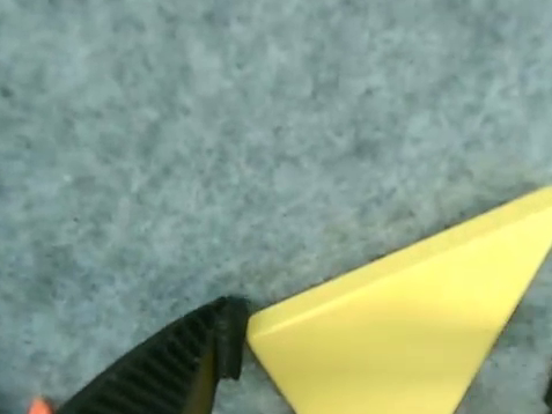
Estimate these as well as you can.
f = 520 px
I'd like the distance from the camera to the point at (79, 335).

Depth: 12.0 cm.

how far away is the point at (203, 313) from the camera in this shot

Its depth is about 10.8 cm.

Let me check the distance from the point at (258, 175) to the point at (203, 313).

Estimated: 3.1 cm.

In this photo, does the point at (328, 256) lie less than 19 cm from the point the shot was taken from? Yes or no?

yes

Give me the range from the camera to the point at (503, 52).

The point at (503, 52) sits about 9.3 cm away.

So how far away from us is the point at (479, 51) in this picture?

9.3 cm.

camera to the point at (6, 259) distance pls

11.2 cm, roughly.

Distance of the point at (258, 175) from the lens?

Depth: 10.3 cm.

